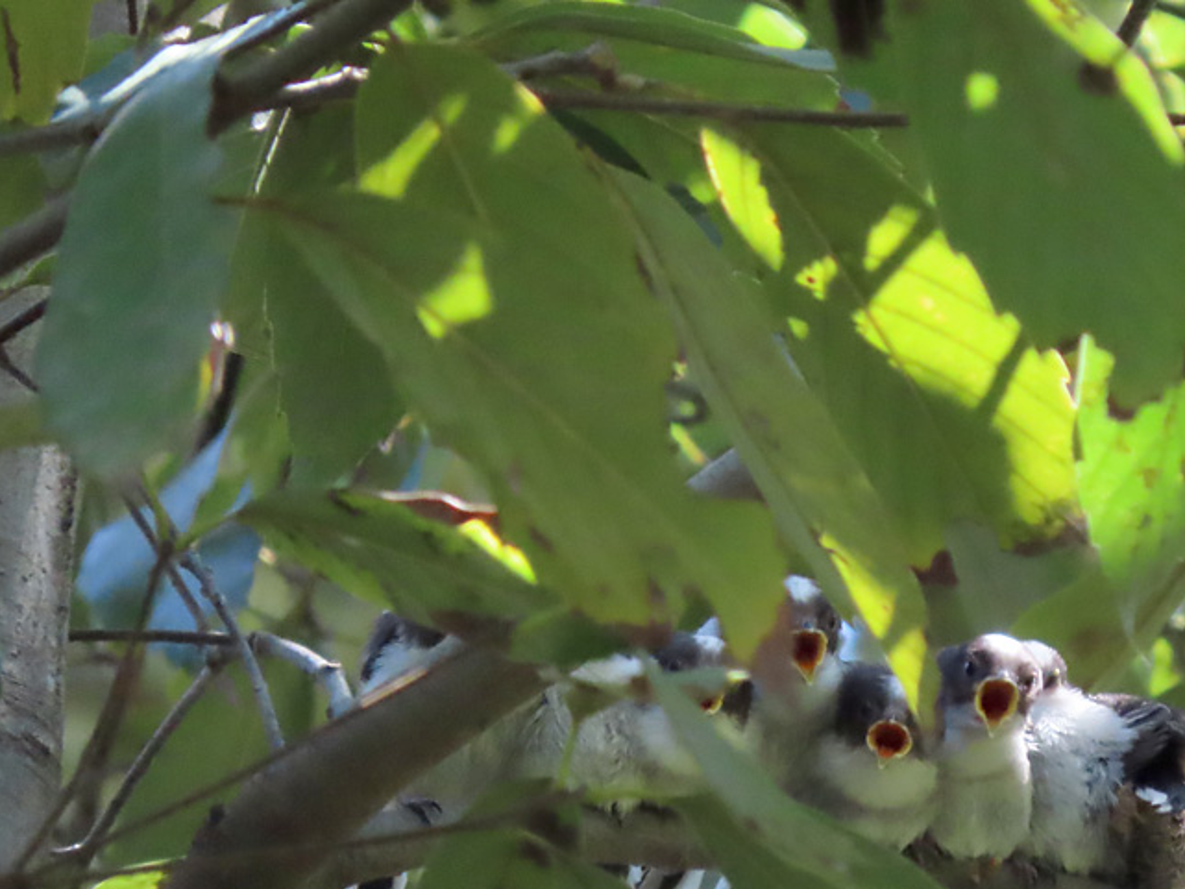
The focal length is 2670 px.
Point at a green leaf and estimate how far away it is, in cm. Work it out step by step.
Position in the image: (529, 340)
Endpoints: (374, 69), (745, 651)
Apparent size = sqrt((745 - 374)^2 + (651 - 69)^2) = 690 px
Actual size ≈ 17.6 cm
Distance = focal length * actual size / apparent size = 2670 * 17.6 / 690 = 68.1 cm
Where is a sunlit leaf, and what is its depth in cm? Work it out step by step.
Position in the image: (784, 431)
Endpoints: (625, 176), (932, 690)
Apparent size = sqrt((932 - 625)^2 + (690 - 176)^2) = 599 px
Actual size ≈ 16.5 cm
Distance = focal length * actual size / apparent size = 2670 * 16.5 / 599 = 73.5 cm
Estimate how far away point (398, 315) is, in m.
0.671
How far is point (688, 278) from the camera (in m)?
0.747
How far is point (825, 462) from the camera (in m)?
0.731
